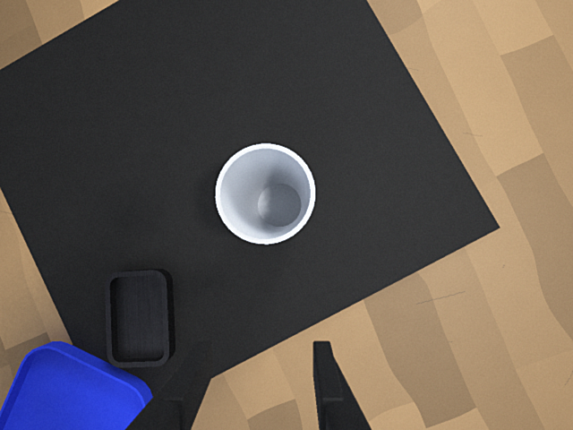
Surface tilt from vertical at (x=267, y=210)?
90°
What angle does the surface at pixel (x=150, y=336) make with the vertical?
90°
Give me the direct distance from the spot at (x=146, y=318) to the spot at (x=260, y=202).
15.1 cm
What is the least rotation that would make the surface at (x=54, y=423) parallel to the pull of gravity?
90°
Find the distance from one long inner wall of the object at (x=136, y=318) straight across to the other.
4.9 cm
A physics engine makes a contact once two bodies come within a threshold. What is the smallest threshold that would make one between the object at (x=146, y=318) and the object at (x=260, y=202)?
9.7 cm
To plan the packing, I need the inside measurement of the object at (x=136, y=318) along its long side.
7.6 cm
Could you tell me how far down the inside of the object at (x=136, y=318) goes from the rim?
1.0 cm
